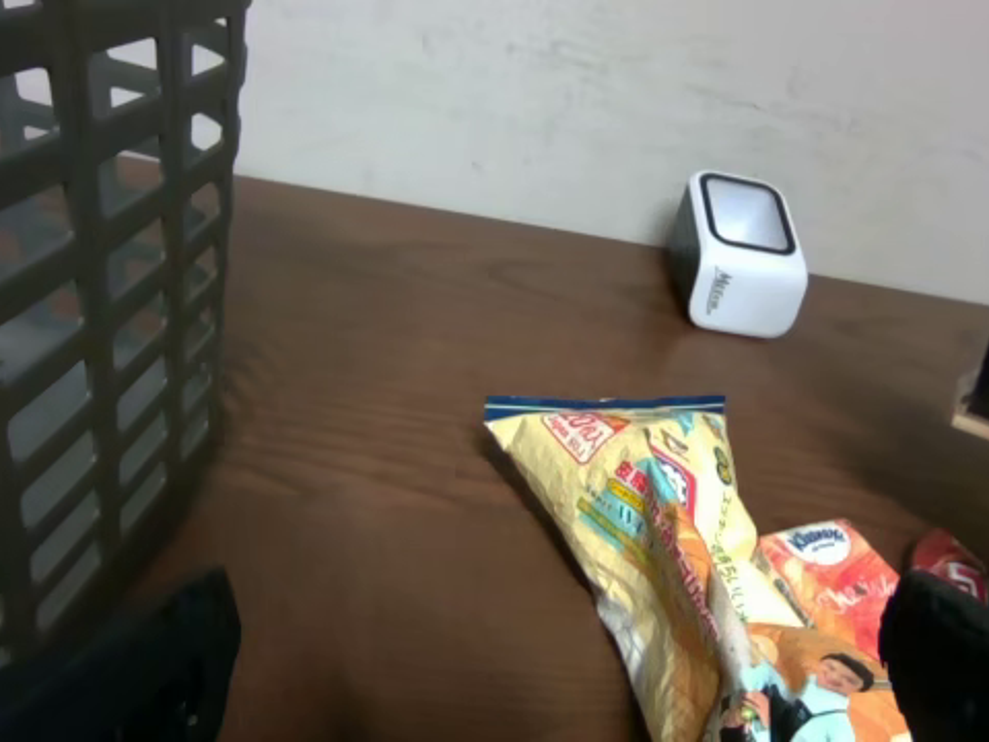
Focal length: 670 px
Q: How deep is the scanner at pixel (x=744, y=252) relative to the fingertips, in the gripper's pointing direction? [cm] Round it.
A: 41 cm.
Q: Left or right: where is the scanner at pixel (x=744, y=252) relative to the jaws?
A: Right.
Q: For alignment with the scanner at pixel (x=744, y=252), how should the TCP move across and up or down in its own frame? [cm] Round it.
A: Right by 14 cm, down by 7 cm.
